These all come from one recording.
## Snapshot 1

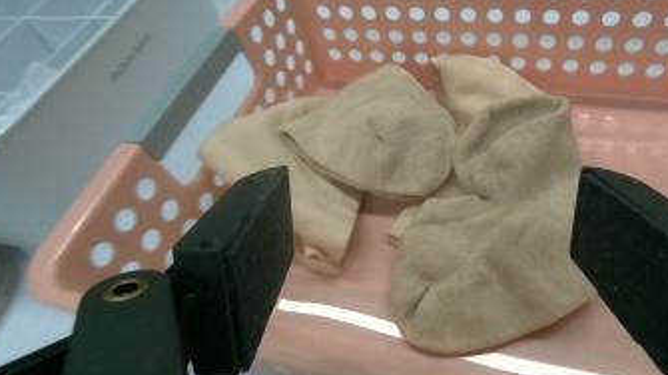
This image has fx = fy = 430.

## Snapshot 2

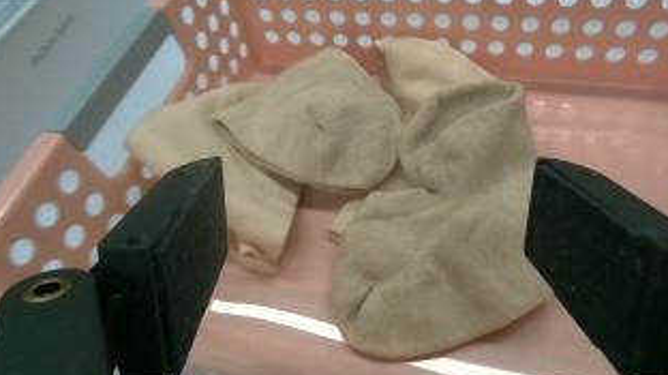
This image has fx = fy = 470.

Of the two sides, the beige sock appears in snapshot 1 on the right.
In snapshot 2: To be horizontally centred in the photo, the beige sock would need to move left.
